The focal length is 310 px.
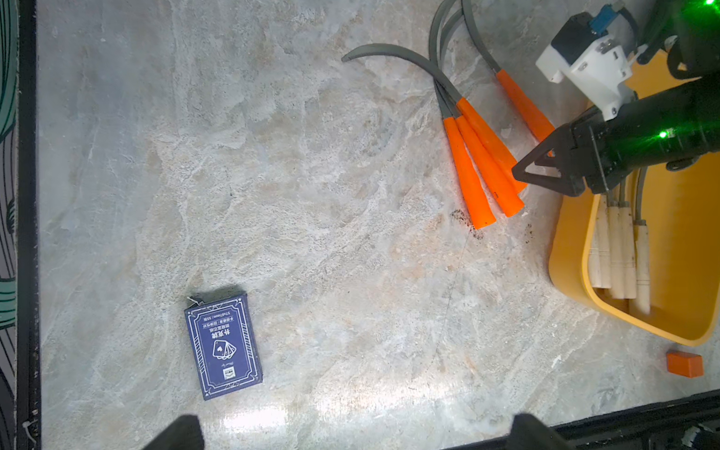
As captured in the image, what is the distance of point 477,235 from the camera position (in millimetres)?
435

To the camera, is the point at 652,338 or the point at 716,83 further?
the point at 652,338

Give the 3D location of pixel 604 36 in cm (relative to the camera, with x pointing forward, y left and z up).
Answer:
(29.1, -21.4, 15.4)

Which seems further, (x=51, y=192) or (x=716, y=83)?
(x=51, y=192)

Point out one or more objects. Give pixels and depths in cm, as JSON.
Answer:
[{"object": "small orange cube", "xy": [684, 364], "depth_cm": 48.5}, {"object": "shallow rectangular yellow-orange plastic tray", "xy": [566, 263], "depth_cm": 41.5}, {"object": "dark blue playing-card box", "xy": [225, 344], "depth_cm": 31.8}]

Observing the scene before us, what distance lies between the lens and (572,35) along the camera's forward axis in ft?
0.985

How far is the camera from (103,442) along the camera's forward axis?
297 mm

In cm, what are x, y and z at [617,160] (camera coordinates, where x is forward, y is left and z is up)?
(29.3, -23.2, 5.4)

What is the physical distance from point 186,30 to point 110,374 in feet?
1.160

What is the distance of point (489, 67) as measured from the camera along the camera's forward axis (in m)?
0.468

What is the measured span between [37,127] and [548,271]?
63.3 centimetres

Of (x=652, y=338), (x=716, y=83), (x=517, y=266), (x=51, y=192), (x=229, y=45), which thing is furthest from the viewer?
(x=652, y=338)

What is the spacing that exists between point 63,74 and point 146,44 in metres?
0.084

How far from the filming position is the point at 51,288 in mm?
301

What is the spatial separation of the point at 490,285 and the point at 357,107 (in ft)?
0.937

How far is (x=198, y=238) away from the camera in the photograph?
341 millimetres

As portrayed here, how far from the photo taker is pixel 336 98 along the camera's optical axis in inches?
15.73

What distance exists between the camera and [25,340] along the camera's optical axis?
321 millimetres
